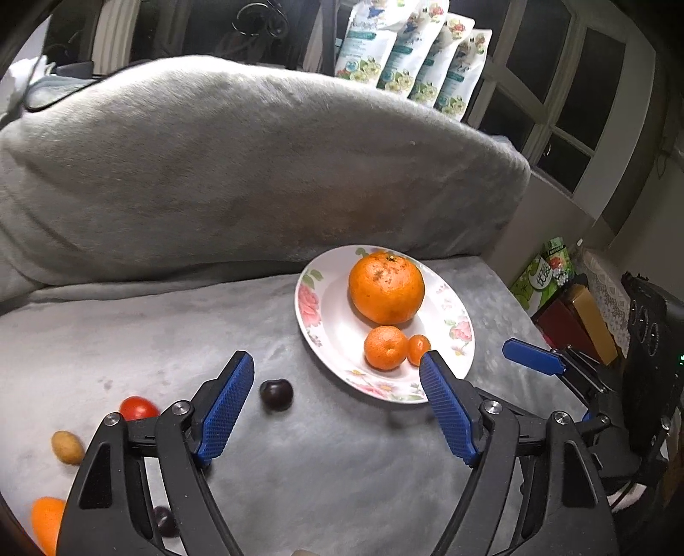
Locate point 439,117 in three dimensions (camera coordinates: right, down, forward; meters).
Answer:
(0.104, -0.169, 0.213)

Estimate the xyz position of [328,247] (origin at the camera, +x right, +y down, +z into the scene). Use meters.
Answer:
(-0.009, -0.038, 0.275)

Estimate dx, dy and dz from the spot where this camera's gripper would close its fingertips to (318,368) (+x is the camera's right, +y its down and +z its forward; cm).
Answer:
(-1.5, 3.5, 8.0)

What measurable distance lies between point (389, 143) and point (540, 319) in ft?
2.374

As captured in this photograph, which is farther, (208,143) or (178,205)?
(178,205)

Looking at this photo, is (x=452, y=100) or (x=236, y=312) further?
(x=452, y=100)

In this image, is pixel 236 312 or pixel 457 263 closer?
pixel 236 312

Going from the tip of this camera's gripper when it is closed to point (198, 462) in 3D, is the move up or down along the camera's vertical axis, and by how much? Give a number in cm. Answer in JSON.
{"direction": "down", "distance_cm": 1.8}

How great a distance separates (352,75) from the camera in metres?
0.303

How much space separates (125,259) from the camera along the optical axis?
178mm

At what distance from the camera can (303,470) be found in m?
0.149

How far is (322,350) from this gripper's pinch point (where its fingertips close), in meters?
0.065

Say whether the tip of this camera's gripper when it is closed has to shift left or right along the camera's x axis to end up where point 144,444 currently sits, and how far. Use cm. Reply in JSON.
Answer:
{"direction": "left", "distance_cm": 6.2}

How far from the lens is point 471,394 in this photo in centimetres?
8.2

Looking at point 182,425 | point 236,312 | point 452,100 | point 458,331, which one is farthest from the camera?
point 452,100

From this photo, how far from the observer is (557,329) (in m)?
0.556

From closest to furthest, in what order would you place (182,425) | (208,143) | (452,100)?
(182,425) < (208,143) < (452,100)

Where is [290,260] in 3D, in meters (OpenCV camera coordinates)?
(-0.046, -0.024, 0.261)

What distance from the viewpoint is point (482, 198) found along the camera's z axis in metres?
0.313

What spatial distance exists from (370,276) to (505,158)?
0.263m

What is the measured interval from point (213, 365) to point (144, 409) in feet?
0.229

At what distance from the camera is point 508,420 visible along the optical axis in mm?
63

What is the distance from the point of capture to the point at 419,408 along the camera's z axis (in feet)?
0.665

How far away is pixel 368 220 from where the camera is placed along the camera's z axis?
267 millimetres

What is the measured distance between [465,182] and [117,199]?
1.170ft

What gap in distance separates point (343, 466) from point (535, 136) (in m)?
2.086

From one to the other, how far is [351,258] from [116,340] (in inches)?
9.87
